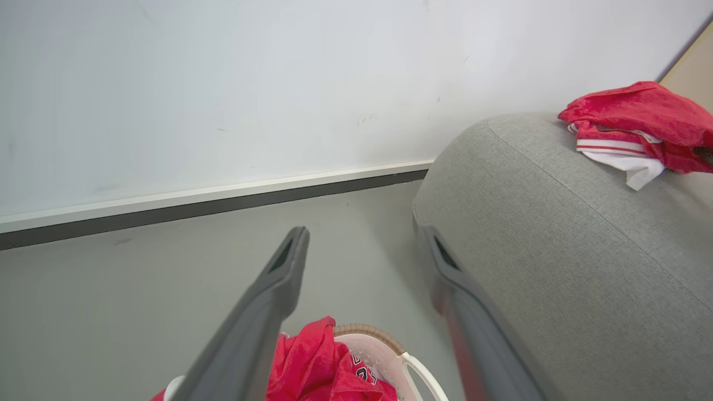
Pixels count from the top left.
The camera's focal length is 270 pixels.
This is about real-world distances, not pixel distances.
line length the spot at pixel (347, 42) to the spot at pixel (410, 127): 11.0 inches
proximity winner the spot at pixel (587, 23) vs the spot at pixel (321, 387): the spot at pixel (321, 387)
depth reading for the spot at pixel (410, 127): 27.0 inches
nearer of the spot at pixel (128, 373) and the spot at pixel (369, 292): the spot at pixel (128, 373)
the spot at pixel (347, 42) camera distance: 18.4 inches
the spot at pixel (245, 54) z-depth: 16.2 inches
Distance (the spot at pixel (369, 292), the spot at pixel (128, 373)): 15.8 inches
